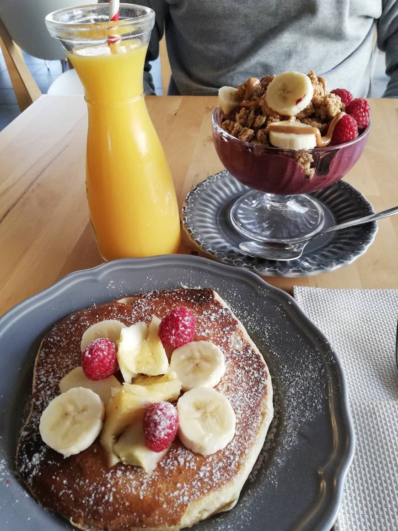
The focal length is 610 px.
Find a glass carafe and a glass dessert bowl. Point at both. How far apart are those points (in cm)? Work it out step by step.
Glass carafe: at (120, 131), depth ≈ 38.6 cm
Glass dessert bowl: at (282, 183), depth ≈ 42.5 cm
Difference in the image plane ≈ 11.1 cm
Depth difference = 42.5 − 38.6 = 3.9 cm
Distance = √(difference in the image plane² + depth difference²) = √(11.1² + 3.9²) = 11.8 cm
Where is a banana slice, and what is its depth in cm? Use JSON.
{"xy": [72, 421], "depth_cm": 32.2}
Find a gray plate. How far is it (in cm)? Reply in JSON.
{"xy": [317, 251], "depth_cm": 44.8}
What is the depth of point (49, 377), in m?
0.348
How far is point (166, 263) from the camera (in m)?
0.410
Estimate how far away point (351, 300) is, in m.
0.410
